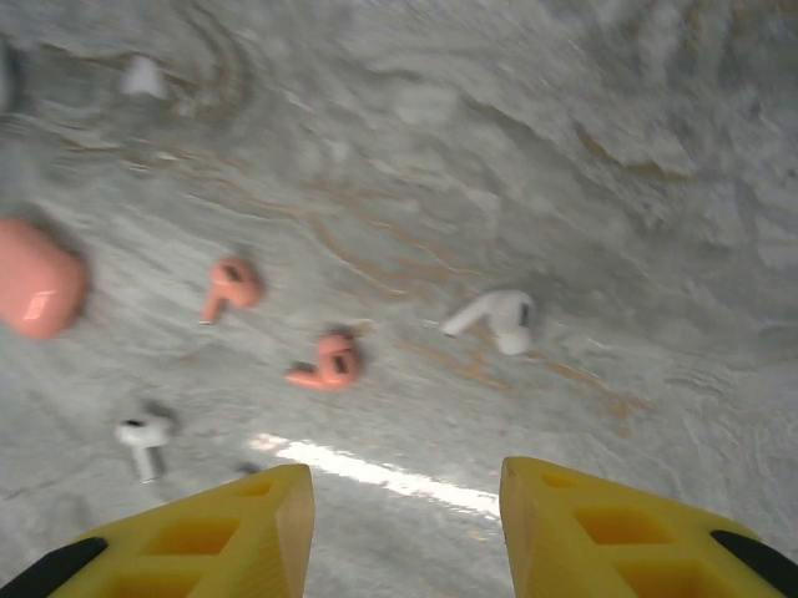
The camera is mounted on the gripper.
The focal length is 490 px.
- how far sideways is the white earbud at pixel (499,318) from the tool tip
Reply in plain English.
- 32 millimeters to the right, more or less.
- Along the tool's pointing axis, how far past the tip is the white earbud at pixel (499,318)? Reply in plain English.
- The white earbud at pixel (499,318): 76 millimeters.
